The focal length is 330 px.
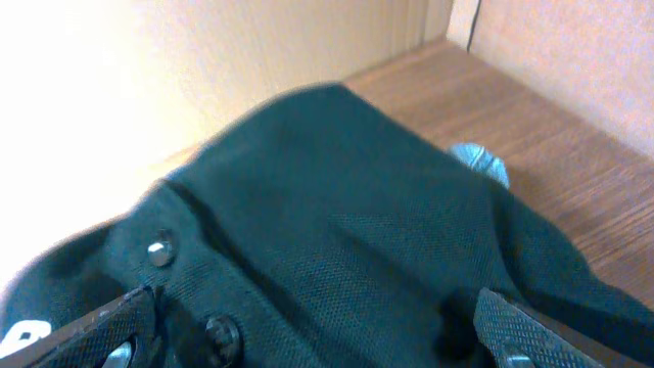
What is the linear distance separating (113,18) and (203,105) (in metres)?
0.103

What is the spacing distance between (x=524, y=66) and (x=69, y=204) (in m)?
0.473

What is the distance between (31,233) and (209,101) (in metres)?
0.211

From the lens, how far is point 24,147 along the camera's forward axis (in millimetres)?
286

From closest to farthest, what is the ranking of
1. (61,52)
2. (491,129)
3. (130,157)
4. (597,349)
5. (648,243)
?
(597,349) < (648,243) < (61,52) < (491,129) < (130,157)

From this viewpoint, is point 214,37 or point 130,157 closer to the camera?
point 214,37

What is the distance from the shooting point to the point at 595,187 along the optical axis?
0.248m

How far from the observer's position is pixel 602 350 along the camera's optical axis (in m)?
0.061

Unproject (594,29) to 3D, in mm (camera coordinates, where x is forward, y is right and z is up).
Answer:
(259, 214, 122)

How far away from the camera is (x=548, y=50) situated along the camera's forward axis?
0.298 m

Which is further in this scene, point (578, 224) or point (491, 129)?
point (491, 129)

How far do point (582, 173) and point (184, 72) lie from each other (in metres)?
0.345

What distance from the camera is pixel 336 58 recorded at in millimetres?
358

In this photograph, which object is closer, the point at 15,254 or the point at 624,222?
the point at 624,222

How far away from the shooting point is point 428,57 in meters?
0.373

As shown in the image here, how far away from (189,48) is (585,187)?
340 mm

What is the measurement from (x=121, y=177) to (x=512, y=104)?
39.5 cm

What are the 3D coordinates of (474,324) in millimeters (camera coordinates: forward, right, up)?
(97, 45, -42)

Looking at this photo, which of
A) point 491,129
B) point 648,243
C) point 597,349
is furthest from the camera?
point 491,129

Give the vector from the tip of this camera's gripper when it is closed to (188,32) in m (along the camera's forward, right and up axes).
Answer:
(0.183, -0.114, 0.162)

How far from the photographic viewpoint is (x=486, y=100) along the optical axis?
31.8 centimetres

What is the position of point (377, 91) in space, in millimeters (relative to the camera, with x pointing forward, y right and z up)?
(354, 57, 98)

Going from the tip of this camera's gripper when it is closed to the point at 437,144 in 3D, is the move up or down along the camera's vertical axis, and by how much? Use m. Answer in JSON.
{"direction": "up", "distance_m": 0.069}

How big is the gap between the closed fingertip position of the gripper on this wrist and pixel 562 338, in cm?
5.6

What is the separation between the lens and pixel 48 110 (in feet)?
0.900

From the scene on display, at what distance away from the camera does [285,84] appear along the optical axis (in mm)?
354

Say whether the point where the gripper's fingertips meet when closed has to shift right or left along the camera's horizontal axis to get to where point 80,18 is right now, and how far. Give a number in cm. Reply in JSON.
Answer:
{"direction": "left", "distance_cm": 17.8}
